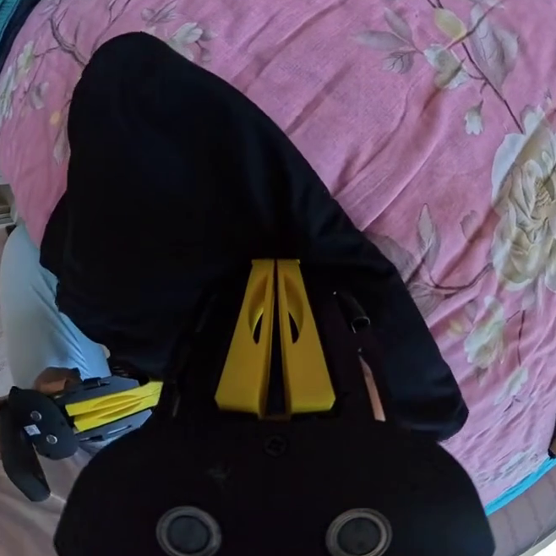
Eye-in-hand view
The camera sees point (434, 286) at a depth of 5.8 in.
The camera is separated from point (356, 102) by 4.7 in.
The z-distance from the camera to point (300, 57) is 4.4 in.
The estimated depth of point (400, 179) from the camera is 5.2 in.
The z-distance from the camera to point (352, 204) is 5.5 in.
The depth of point (346, 142) is 5.1 in.
